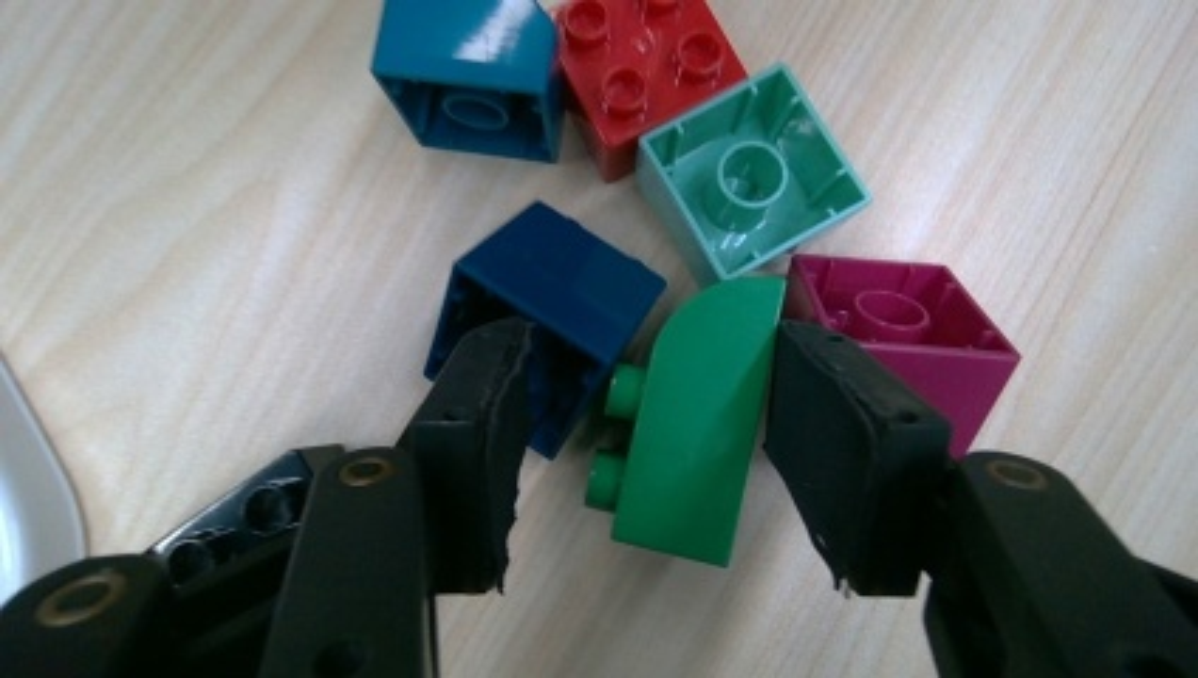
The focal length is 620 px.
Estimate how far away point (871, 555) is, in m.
0.071
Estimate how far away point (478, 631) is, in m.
0.126
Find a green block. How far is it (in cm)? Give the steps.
Pixel: (671, 487)
Endpoints: (653, 550), (710, 288)
Span in pixels = sqrt((710 - 653)^2 + (550 - 288)^2) = 268 px
Physical span: about 4.3 cm
Depth = focal length * physical span / span in pixels = 620 * 4.3 / 268 = 9.9 cm
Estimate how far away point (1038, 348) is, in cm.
13.2
